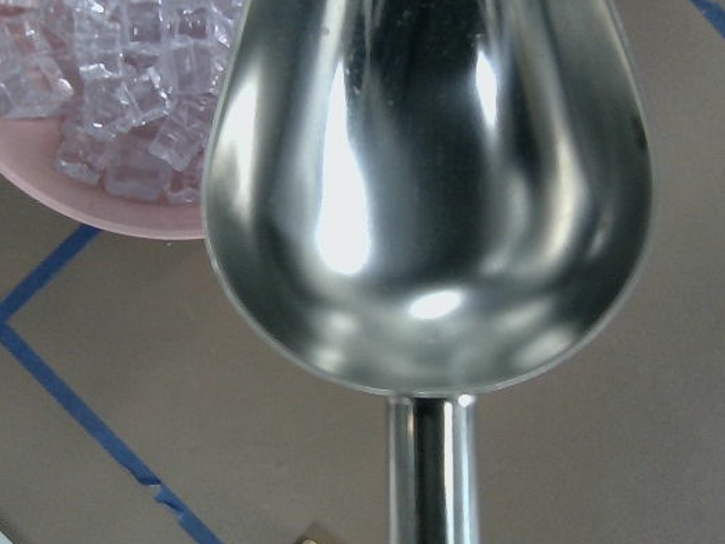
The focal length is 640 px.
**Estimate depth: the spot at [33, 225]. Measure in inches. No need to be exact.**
14 in.

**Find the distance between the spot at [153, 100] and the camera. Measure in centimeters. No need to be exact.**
29 cm.

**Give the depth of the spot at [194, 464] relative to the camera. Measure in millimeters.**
356 mm.

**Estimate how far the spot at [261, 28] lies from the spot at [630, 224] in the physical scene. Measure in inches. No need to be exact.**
3 in.

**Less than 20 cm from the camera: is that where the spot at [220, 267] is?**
Yep.

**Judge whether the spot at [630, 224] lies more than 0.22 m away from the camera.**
Nope.

